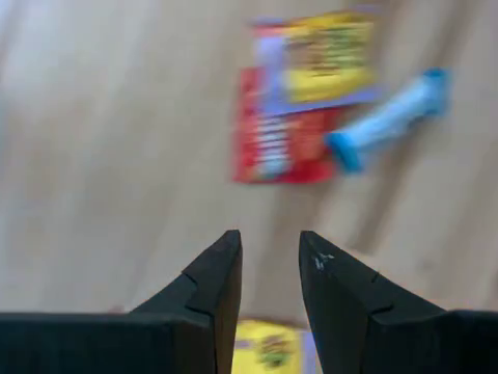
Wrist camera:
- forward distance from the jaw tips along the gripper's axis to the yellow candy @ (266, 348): 9.3 cm.
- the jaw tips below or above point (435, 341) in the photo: Above.
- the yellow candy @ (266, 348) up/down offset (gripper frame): Down 13.6 cm.
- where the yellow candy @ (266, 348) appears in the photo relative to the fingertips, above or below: Below.
